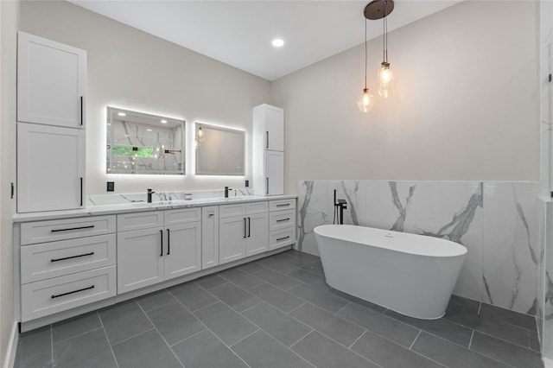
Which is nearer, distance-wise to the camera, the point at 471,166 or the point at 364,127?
the point at 471,166

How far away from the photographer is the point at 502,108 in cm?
233

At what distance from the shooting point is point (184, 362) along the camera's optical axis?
158cm

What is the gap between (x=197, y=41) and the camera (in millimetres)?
3287

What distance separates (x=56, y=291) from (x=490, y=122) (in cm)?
417

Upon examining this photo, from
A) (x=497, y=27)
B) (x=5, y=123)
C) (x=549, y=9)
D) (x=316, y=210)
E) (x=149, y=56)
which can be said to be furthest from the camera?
(x=316, y=210)

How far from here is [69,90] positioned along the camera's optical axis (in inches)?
88.3

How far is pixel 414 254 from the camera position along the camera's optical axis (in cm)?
201

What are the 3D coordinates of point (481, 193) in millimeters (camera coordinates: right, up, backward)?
(2035, -99, -2416)

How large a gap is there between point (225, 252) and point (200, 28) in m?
2.81

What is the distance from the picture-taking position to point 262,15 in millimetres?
2795

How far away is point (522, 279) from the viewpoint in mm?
2197

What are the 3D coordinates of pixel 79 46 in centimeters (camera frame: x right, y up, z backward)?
(-212, 149, -263)

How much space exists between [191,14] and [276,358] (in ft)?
11.2

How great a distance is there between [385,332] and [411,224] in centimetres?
140

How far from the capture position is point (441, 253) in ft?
7.89

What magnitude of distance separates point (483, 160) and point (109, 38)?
4.27 m

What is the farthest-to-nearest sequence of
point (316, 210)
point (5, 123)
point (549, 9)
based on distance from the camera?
point (316, 210)
point (549, 9)
point (5, 123)

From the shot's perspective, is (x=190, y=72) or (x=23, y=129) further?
(x=190, y=72)

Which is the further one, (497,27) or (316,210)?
(316,210)

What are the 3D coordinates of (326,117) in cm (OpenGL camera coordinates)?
(77, 102, -377)

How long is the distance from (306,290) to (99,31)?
3.68m

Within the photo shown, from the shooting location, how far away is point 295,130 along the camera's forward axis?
13.8 feet
